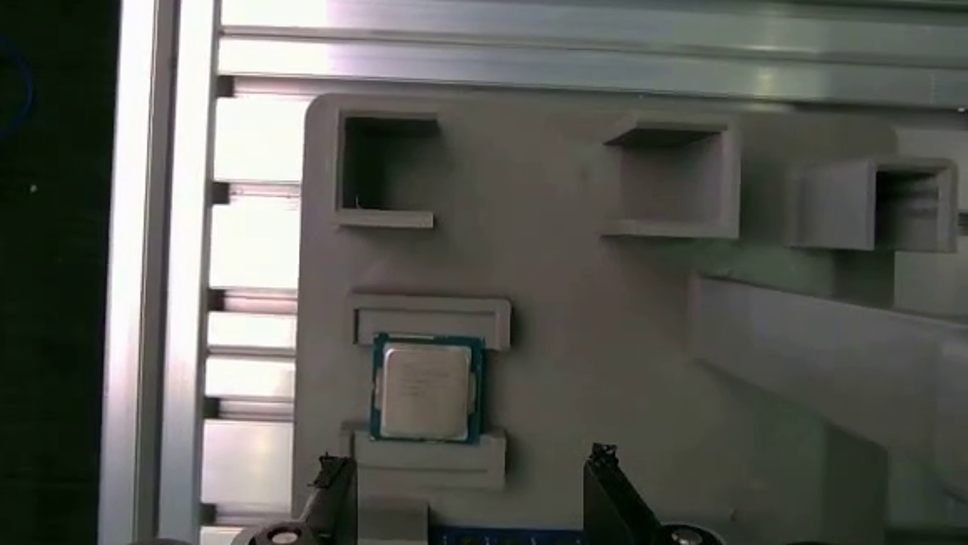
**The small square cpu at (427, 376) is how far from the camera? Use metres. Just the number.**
0.225

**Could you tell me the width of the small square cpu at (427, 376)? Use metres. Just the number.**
0.037

